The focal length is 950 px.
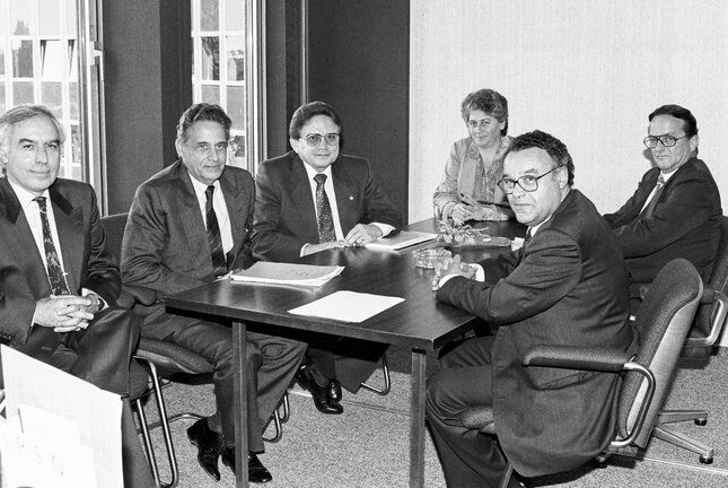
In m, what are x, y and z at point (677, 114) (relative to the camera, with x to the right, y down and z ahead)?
(1.65, -0.68, 4.99)

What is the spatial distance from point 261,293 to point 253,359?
1.35 ft

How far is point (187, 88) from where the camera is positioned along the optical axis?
553 cm

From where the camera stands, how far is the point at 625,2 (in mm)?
5998

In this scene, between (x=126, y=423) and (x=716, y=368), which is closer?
(x=126, y=423)

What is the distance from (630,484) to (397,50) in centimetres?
368

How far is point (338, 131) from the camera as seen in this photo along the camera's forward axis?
4.84 m

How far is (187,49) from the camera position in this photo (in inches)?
217

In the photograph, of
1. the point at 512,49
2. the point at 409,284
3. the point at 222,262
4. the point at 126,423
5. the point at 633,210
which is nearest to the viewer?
the point at 126,423

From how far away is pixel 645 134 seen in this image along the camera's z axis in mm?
6039

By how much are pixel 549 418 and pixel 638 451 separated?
14.9 inches

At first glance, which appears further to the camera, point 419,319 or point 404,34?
point 404,34

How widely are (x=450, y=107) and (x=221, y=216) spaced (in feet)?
8.74

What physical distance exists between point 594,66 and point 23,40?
11.5 feet

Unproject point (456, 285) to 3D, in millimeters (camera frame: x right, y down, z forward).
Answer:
(331, 147, 3391)

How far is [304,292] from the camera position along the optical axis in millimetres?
3585

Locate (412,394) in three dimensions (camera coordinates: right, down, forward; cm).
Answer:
(16, 51, 322)

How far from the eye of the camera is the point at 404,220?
6881 millimetres

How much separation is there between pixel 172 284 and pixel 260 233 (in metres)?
0.72

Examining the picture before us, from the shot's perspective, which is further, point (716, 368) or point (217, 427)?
point (716, 368)

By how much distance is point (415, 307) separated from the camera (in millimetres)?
3363

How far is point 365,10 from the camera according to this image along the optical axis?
664 cm

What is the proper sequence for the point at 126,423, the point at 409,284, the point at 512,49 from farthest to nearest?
the point at 512,49 > the point at 409,284 > the point at 126,423
